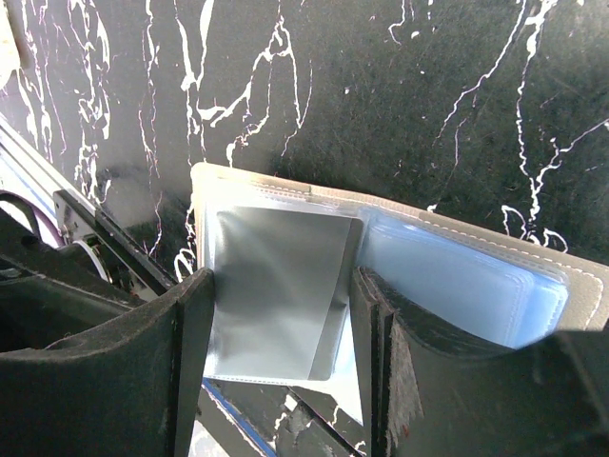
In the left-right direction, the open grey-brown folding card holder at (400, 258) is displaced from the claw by 0.04 m right.
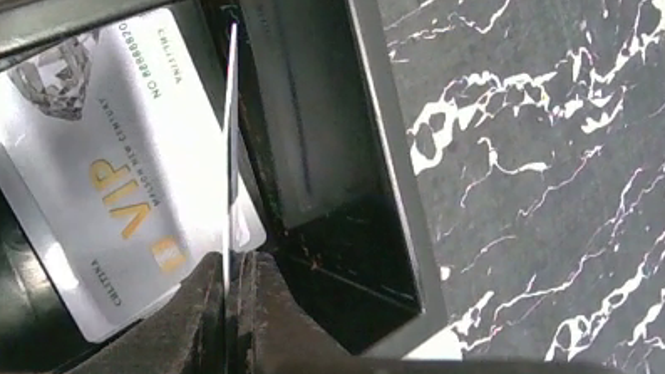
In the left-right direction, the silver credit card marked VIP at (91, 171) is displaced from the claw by 0.04 m left.
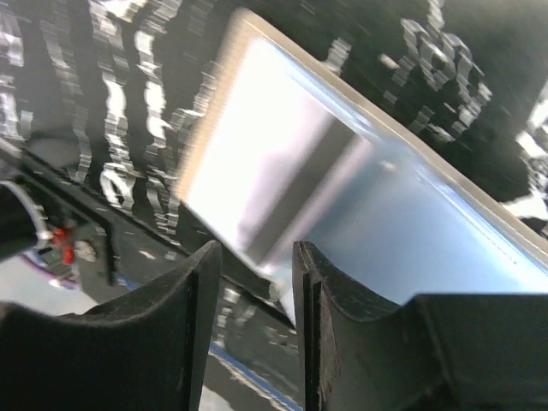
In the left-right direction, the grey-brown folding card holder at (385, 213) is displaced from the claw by 0.05 m right.
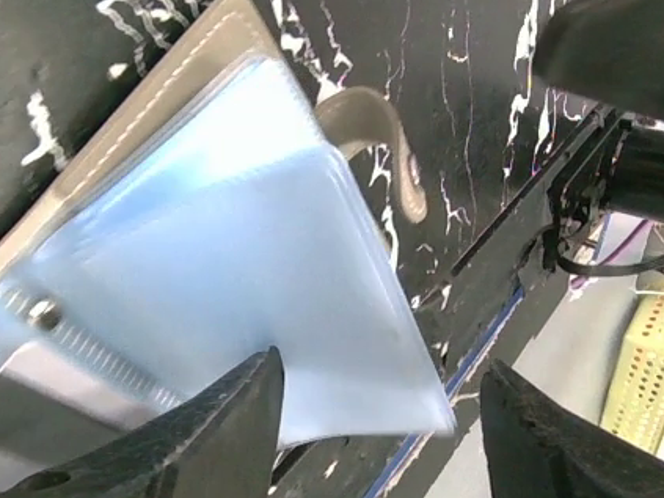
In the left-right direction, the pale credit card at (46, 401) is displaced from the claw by 0.06 m left.
